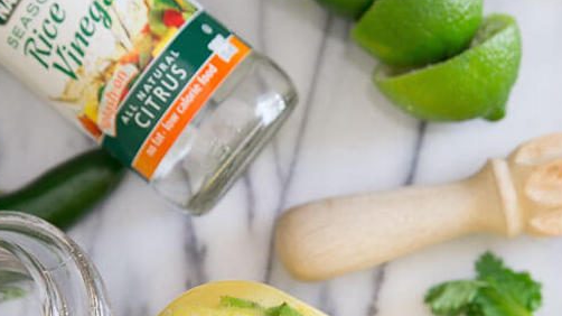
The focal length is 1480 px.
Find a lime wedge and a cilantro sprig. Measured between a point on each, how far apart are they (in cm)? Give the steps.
Lime wedge: pixel (462, 77), depth ≈ 52.0 cm
Cilantro sprig: pixel (494, 303), depth ≈ 55.6 cm
Gap in the image plane ≈ 8.2 cm
Depth gap = 55.6 - 52.0 = 3.6 cm
Distance = √(gap in the image plane² + depth gap²) = √(8.2² + 3.6²) = 9.0 cm
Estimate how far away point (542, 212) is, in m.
0.541
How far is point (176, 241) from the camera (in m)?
0.570
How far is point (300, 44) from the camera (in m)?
0.573
